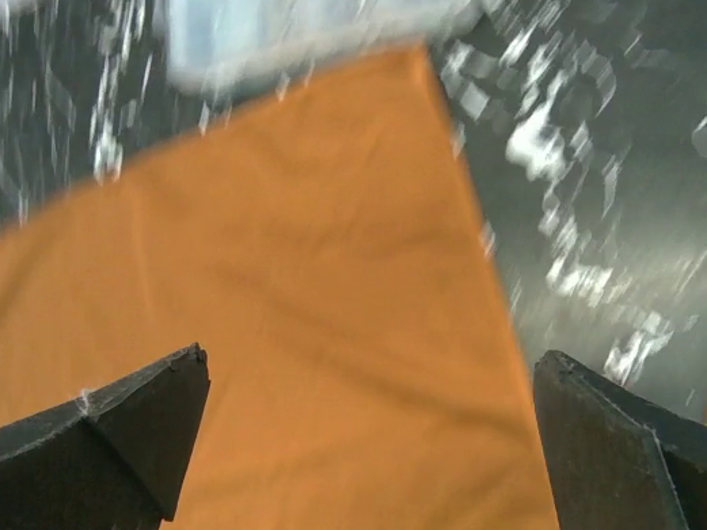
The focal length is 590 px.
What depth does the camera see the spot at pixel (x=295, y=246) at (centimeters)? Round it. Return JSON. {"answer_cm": 39}
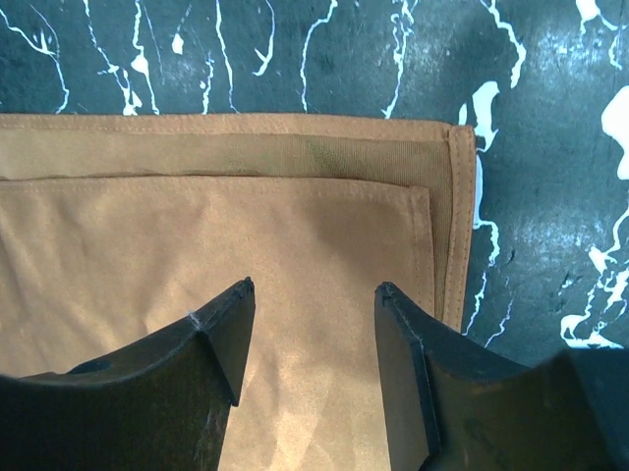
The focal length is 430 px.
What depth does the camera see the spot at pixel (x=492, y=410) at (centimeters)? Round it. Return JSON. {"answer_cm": 5}
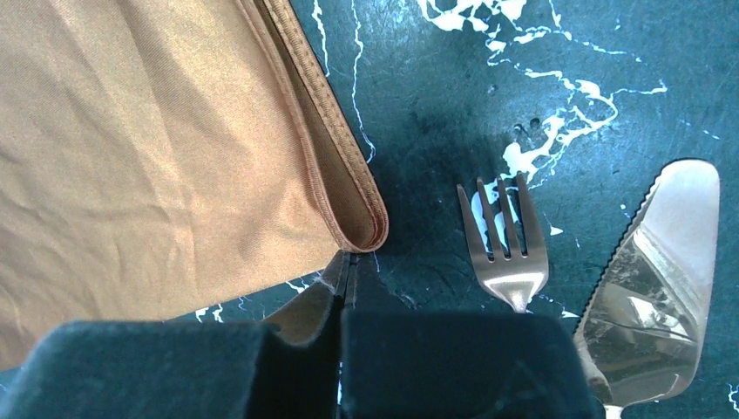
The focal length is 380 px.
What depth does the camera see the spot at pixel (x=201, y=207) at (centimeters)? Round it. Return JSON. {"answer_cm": 16}
